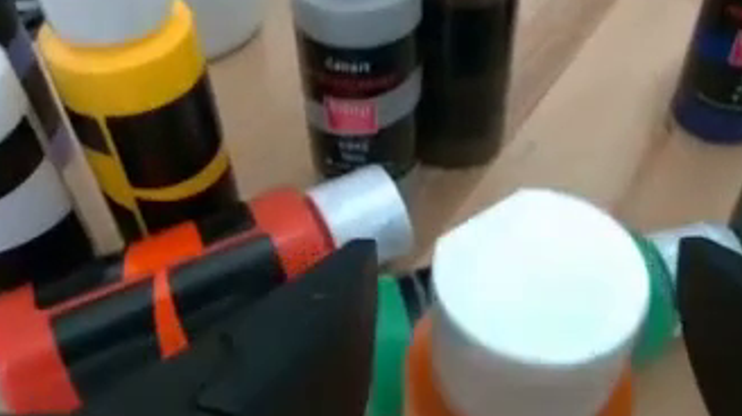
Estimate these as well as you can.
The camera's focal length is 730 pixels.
[request] If the upright orange bottle at <525, 342> and the red bottle at <145, 308> swapped places, which way would the red bottle at <145, 308> have to move across the image, left or right?
[reply] right
[request] From the camera's view, the space between the upright orange bottle at <525, 342> and the red bottle at <145, 308> lies on which side of the red bottle at <145, 308>, left or right?
[reply] right
[request] Of the red bottle at <145, 308> and the upright orange bottle at <525, 342>, is the red bottle at <145, 308> the one that isn't nearer the camera?
[reply] yes
